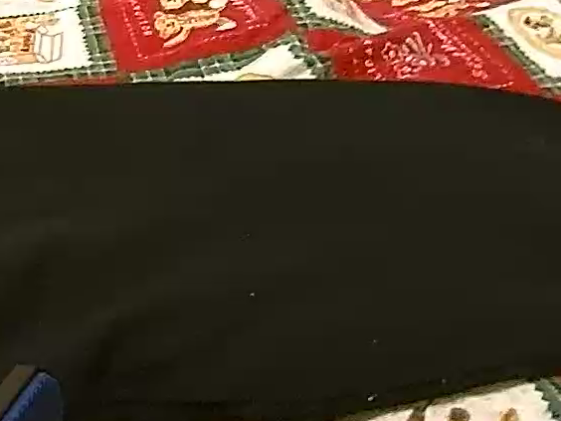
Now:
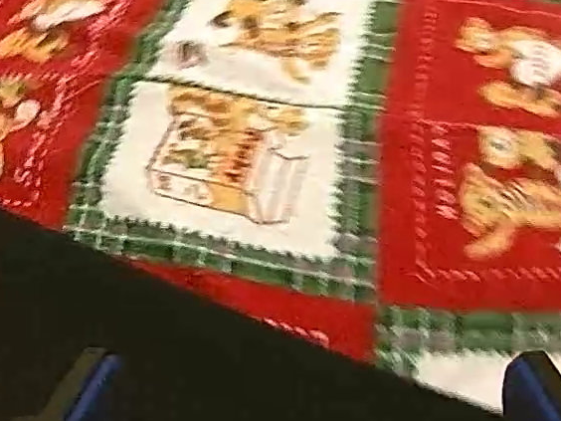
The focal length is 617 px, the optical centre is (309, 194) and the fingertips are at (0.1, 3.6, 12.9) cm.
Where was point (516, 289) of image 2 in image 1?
[195, 49]
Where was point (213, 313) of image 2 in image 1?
[35, 92]
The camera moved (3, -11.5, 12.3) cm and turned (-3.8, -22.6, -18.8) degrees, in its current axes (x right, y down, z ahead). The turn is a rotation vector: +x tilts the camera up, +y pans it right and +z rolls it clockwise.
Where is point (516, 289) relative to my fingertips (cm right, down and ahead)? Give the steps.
Match in image 1: (195, 49)
Lens distortion: small
With the camera's turn undone = (195, 49) rotated by (3.8, 22.6, 18.8) degrees = (500, 12)
Shift in y = 12 - 289 = -277 px
Pixels from centre = 12 - 194 = -182 px
Depth = (focal length · move down - pixels from centre · move ahead) / shift = (617 · (-11.5) - (-182) · 12.3) / (-277) = (-7095.5 - (-2238.6)) / (-277) = -4856.9 / (-277) = 17.5 cm
Right of the camera ≈ 6.2 cm
Down from the camera ≈ 2.8 cm
Offset = (right, down, depth) - fingertips = (6.2, 2.8, 17.5) - (0.1, 3.6, 12.9) = (6.1, -0.8, 4.6) cm
Is that point where the fingertips would close? no
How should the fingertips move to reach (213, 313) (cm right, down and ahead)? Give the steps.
Match in image 1: (35, 92)
Lens distortion: too large to triangulate
Depth ≈ 15.7 cm
Right of the camera = (x - centre x) · depth / focal length = (213 - 309) · 15.7 / 617 = -2.4 cm
Down from the camera = (y - centre y) · depth / focal length = (313 - 194) · 15.7 / 617 = 3.0 cm
Offset = (right, down, depth) - fingertips = (-2.4, 3.0, 15.7) - (0.1, 3.6, 12.9) = (-2.5, -0.6, 2.8) cm
Is that point where the fingertips would close? no
